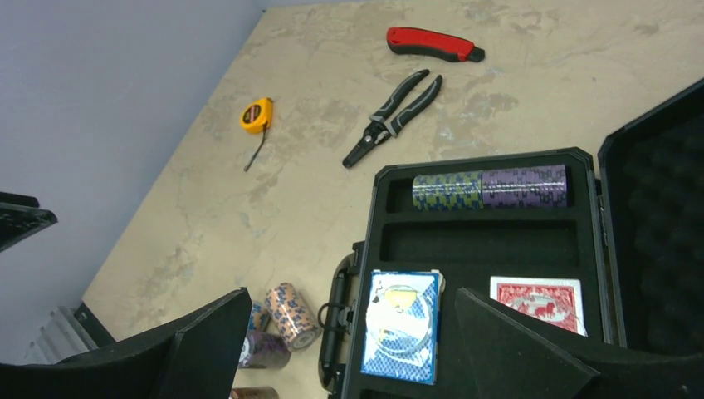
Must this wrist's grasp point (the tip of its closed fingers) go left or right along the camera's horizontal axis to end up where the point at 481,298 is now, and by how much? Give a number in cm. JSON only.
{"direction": "right", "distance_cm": 4.3}

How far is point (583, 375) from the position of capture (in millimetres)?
65

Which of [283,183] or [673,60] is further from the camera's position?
[283,183]

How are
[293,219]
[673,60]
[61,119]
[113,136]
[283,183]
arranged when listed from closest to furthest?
[673,60] < [293,219] < [283,183] < [61,119] < [113,136]

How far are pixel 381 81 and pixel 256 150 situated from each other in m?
0.23

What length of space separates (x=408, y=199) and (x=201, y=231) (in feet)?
1.20

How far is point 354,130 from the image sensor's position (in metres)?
0.52

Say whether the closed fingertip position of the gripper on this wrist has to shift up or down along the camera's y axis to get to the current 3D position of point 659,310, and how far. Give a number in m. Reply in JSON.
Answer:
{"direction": "down", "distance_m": 0.037}

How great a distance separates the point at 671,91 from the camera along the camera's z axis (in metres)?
0.35

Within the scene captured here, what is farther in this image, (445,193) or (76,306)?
(76,306)

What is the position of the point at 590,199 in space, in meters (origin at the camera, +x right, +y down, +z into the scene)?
(0.193, -0.003, 0.296)

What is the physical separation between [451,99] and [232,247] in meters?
0.38

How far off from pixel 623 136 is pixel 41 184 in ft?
2.63

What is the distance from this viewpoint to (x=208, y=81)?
0.77 meters

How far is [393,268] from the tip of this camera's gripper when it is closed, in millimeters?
205

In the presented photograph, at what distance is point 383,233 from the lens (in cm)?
37.5

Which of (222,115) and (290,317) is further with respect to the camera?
(222,115)

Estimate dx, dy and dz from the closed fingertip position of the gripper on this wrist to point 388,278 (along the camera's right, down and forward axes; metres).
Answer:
(0.030, 0.034, 0.192)

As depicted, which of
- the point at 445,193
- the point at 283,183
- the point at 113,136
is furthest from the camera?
the point at 113,136

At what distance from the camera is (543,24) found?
454 mm

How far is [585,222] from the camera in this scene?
29.2 cm

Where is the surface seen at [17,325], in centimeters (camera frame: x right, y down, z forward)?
(-59.5, 21.2, 62.3)

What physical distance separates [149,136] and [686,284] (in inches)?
31.72

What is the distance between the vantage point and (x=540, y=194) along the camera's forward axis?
1.003 feet

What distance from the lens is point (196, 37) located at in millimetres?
728

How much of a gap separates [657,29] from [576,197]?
24.3 centimetres

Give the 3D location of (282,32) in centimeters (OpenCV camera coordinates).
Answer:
(-15.3, -34.5, 72.5)
